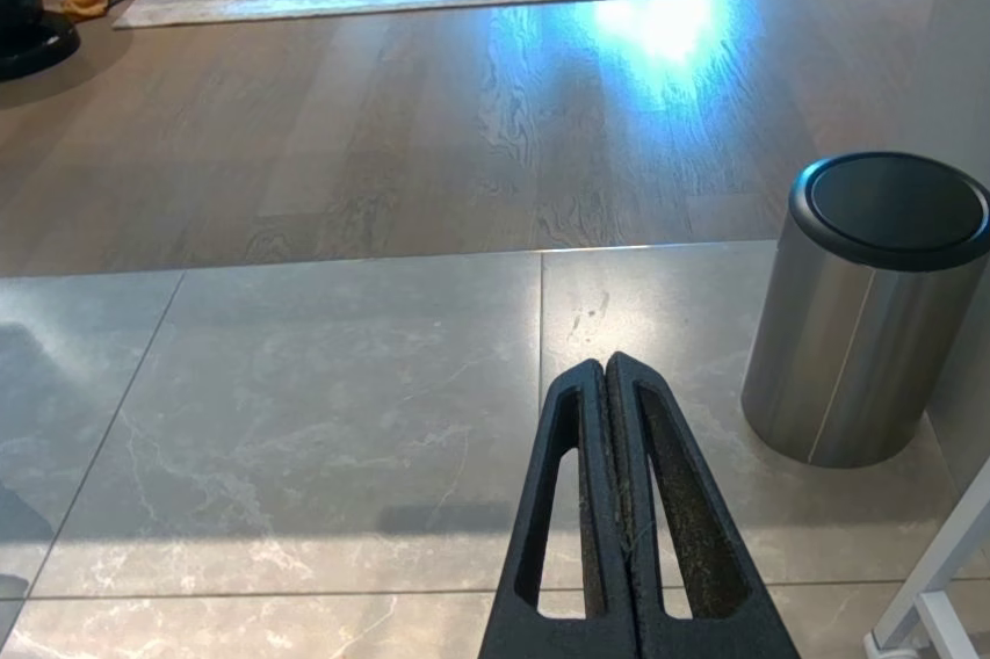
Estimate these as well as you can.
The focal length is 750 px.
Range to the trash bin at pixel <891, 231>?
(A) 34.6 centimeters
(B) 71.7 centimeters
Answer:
B
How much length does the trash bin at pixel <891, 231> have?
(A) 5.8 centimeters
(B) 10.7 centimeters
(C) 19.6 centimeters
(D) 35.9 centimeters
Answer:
D
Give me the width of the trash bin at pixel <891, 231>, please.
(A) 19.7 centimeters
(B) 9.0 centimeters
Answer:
A
